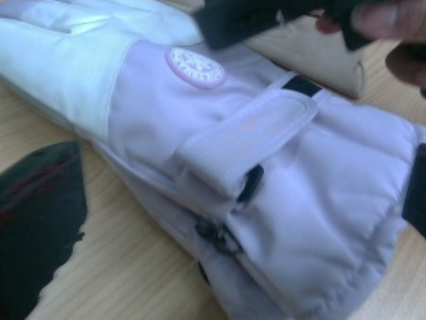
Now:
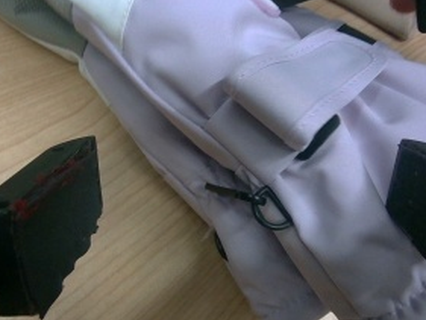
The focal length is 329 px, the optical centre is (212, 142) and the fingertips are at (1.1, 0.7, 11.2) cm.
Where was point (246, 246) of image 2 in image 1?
[221, 271]
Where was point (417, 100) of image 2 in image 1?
[350, 140]
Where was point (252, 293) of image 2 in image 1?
[228, 307]
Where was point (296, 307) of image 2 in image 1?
[262, 315]
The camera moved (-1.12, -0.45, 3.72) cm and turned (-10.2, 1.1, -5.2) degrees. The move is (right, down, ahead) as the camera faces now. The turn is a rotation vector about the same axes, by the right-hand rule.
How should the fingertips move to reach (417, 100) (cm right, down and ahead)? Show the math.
Match in image 1: (350, 140)
Lens distortion: small
Corrected for the turn = (350, 140) rotated by (10.2, -1.1, 5.2) degrees = (347, 94)
Parallax in x = 347 - 417 = -70 px
Pixels from centre = 347 - 212 = 135 px
Depth = (focal length * move right - pixels from centre * move ahead) / parallax = (329 * (-1.12) - 135 * 3.72) / (-70) = (-368.48 - 502.2) / (-70) = -870.68 / (-70) = 12.4 cm
Right of the camera = (x - centre x) * depth / focal length = (417 - 212) * 12.4 / 329 = 7.7 cm
Down from the camera = (y - centre y) * depth / focal length = (100 - 142) * 12.4 / 329 = -1.6 cm
From the fingertips = (right, down, depth) - fingertips = (7.7, -1.6, 12.4) - (1.1, 0.7, 11.2) = (6.6, -2.3, 1.2) cm
If I closed now, would that point be between the fingertips? no
